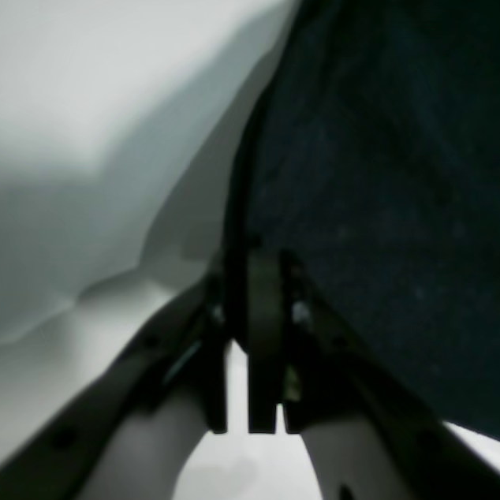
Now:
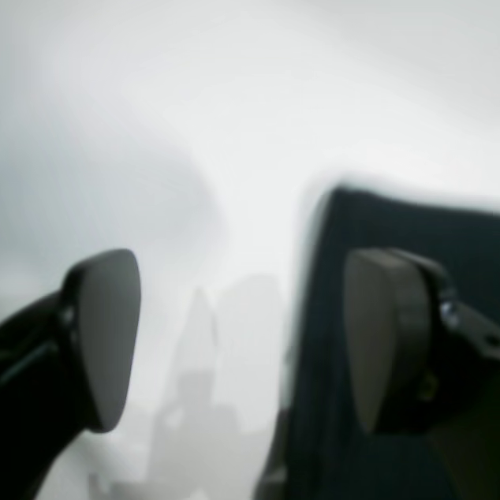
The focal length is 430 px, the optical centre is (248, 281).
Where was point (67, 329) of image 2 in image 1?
on the gripper
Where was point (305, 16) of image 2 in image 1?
out of view
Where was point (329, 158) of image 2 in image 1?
out of view
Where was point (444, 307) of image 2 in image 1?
on the gripper
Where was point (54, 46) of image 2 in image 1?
out of view
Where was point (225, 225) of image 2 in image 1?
out of view
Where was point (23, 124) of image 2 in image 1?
out of view
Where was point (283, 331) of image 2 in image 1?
out of view
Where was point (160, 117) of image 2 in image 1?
out of view
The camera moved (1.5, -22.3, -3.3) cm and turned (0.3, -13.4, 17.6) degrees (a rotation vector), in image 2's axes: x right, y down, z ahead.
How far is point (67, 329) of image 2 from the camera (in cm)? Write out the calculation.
Same point in image 1: it moves with the camera, so can't triangulate
Depth: about 7.7 cm
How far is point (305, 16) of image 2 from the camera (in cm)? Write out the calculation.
Same point in image 1: out of view, so can't triangulate
Depth: about 16.7 cm
